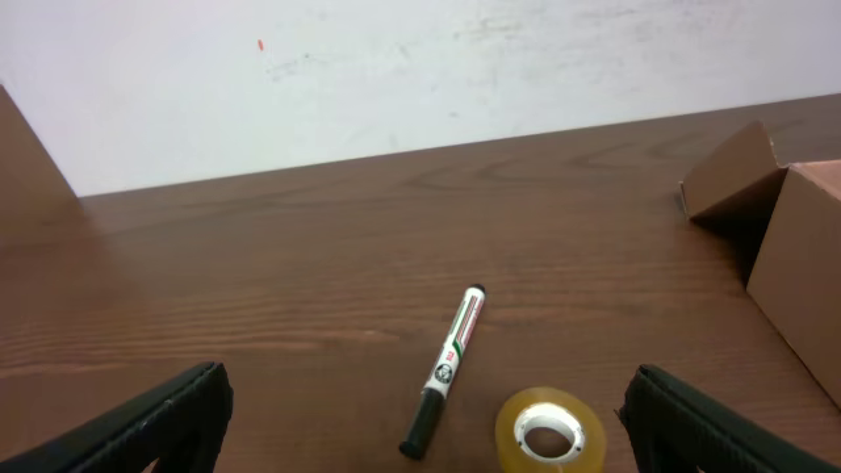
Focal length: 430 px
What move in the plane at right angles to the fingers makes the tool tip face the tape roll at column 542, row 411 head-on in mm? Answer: Move 66 mm right and 115 mm down.
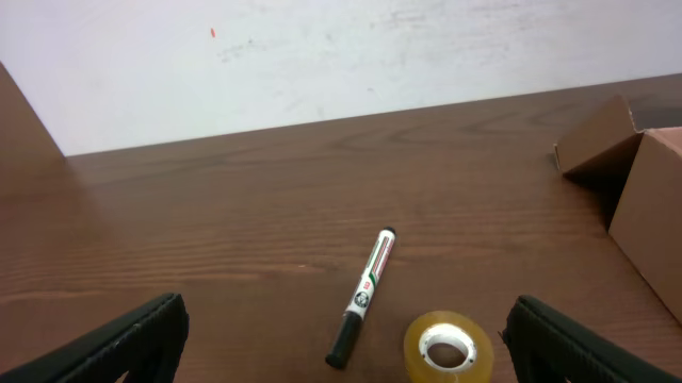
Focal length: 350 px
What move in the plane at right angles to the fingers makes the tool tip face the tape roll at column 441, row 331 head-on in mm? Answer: Move 67 mm right and 114 mm down.
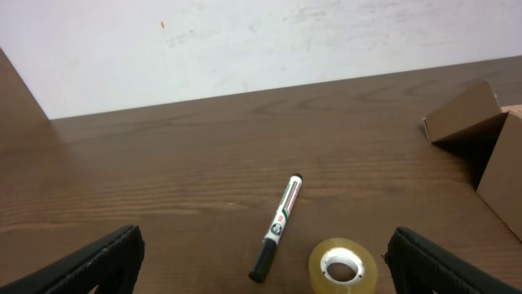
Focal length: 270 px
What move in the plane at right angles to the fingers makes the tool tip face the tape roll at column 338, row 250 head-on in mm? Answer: Move 67 mm right and 111 mm down.
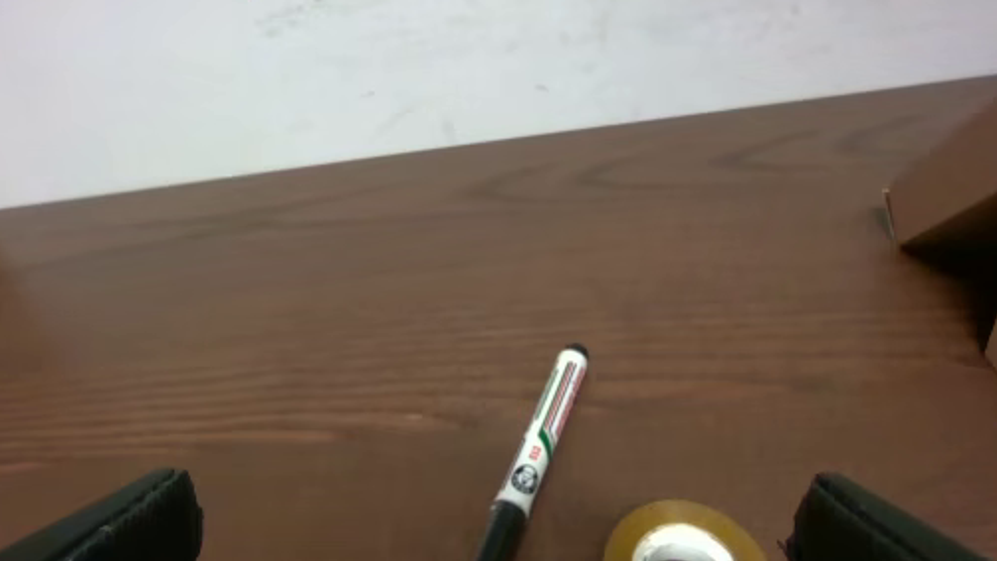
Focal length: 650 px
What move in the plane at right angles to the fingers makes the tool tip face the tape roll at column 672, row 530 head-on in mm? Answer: Move 67 mm right and 111 mm down.
